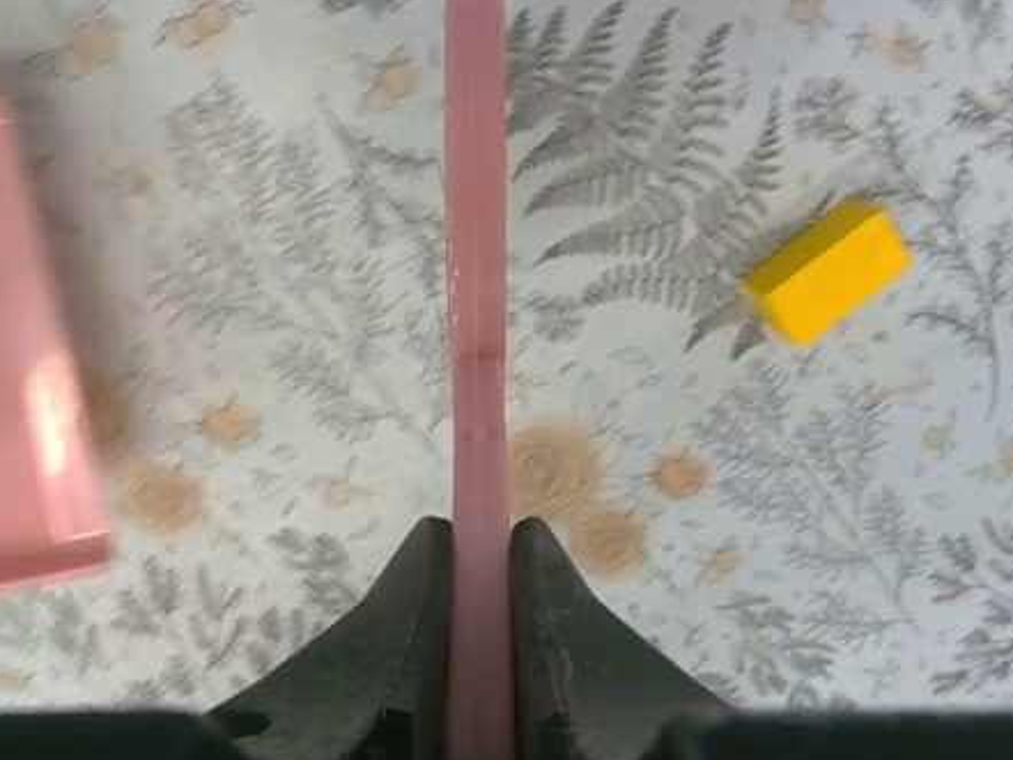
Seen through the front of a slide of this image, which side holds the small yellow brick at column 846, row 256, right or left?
right

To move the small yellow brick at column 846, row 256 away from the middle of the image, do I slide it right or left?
right

